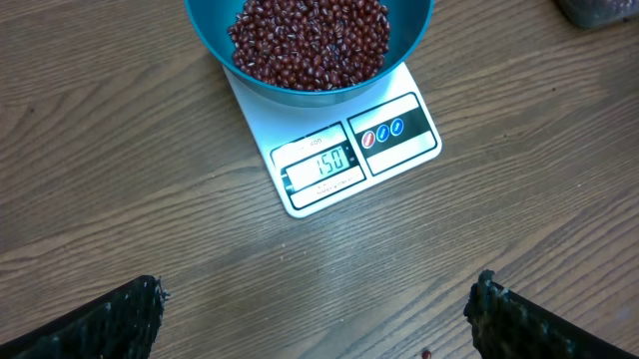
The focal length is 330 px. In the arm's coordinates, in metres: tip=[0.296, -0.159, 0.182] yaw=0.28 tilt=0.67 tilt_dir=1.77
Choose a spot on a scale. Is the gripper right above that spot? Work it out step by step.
Scale: pixel (266, 119)
Spot straight below the gripper: (304, 264)
Error right in the picture: about -0.036 m
Error up in the picture: about 0.123 m
Picture right, in the arm's axes = (cos(yaw), sin(yaw)) = (cos(0.28), sin(0.28)) = (0.961, 0.276)
Picture up, in the arm's axes = (-sin(yaw), cos(yaw)) = (-0.276, 0.961)
Move = error right * picture right + error up * picture up = -0.036 * (0.961, 0.276) + 0.123 * (-0.276, 0.961) = (-0.069, 0.108) m
Goal = tip + move = (0.296, -0.159) + (-0.069, 0.108) = (0.227, -0.051) m
Length of the move = sqrt((-0.069)^2 + 0.108^2) = 0.128 m
Lined up (within 0.02 m)? 0.128 >= 0.02, so no
